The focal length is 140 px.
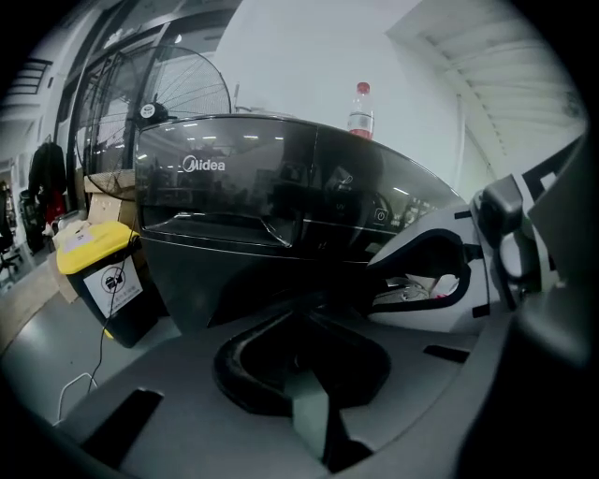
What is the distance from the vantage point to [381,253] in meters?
0.13

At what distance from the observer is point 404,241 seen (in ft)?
0.38

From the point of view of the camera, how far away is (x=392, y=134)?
75.0 cm

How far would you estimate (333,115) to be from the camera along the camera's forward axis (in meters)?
0.68

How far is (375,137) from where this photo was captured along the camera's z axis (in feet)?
2.48

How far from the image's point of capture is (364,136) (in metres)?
0.25

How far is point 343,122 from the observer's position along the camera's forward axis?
2.309 ft

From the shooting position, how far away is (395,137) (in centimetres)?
76.0

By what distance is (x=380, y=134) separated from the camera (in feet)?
2.46
